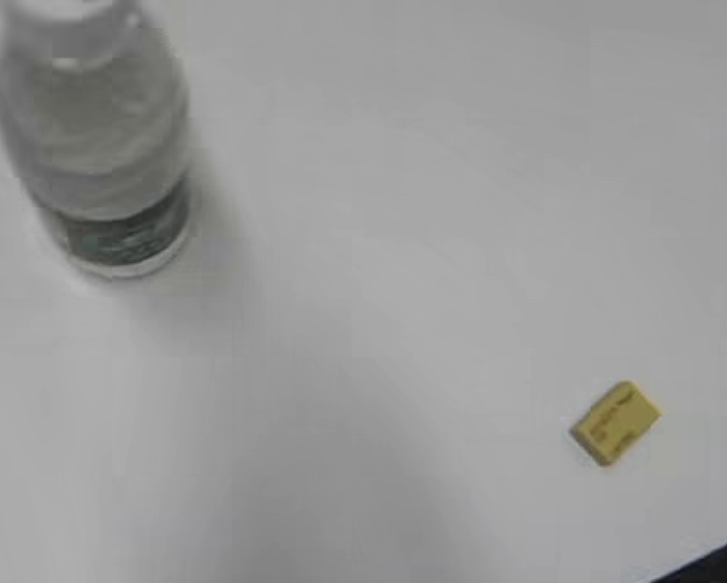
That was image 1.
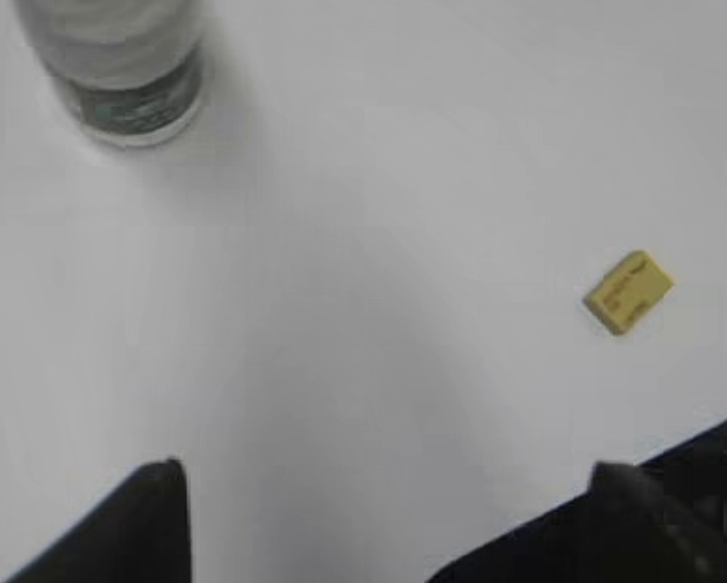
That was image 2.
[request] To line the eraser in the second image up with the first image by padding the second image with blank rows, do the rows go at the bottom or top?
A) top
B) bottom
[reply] A)
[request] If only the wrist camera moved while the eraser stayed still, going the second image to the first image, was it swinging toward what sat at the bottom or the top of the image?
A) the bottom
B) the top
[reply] B)
